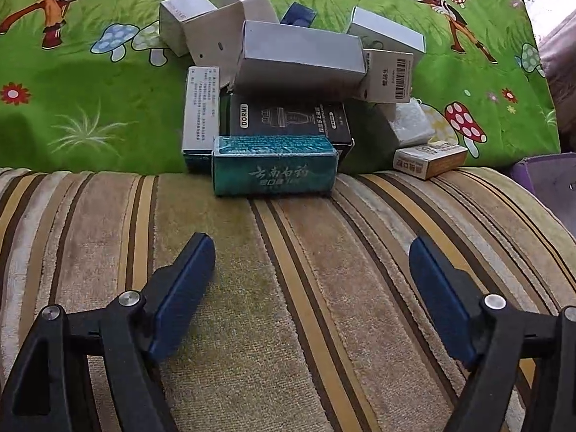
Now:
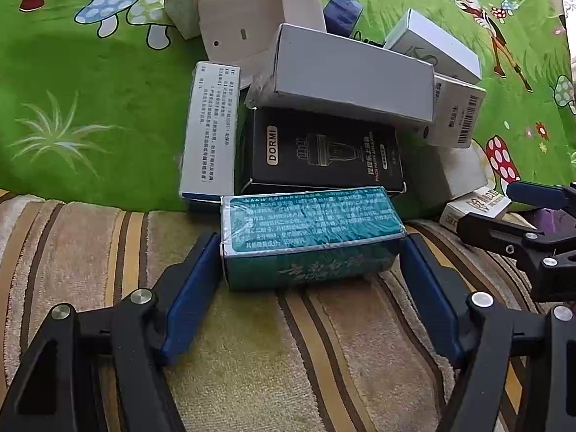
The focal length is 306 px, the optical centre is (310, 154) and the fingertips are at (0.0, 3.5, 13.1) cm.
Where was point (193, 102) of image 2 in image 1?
[188, 94]
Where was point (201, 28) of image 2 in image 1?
[188, 46]
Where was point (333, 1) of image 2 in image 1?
[290, 11]
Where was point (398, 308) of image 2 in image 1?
[347, 217]
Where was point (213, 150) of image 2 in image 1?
[203, 121]
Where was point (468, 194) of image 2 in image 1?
[420, 143]
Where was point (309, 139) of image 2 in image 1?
[271, 111]
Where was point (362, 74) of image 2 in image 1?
[303, 45]
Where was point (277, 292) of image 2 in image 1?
[249, 199]
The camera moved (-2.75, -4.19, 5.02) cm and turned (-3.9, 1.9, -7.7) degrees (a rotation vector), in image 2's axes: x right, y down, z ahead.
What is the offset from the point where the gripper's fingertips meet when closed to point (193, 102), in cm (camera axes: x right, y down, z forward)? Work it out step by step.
Match in image 1: (188, 94)
Lens distortion: too large to triangulate
Depth ≈ 14.0 cm
Right of the camera ≈ -5.7 cm
Down from the camera ≈ -2.6 cm
From the fingertips = (right, down, depth) - fingertips = (-5.7, -2.6, 14.0) - (0.0, 3.5, 13.1) = (-5.7, -6.1, 0.9) cm
Between the fingers? no
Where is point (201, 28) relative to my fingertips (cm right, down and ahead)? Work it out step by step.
Match in image 1: (188, 46)
Lens distortion: too large to triangulate
Depth ≈ 16.8 cm
Right of the camera ≈ -6.7 cm
Down from the camera ≈ -7.8 cm
From the fingertips = (right, down, depth) - fingertips = (-6.7, -7.8, 16.8) - (0.0, 3.5, 13.1) = (-6.7, -11.3, 3.7) cm
Between the fingers? no
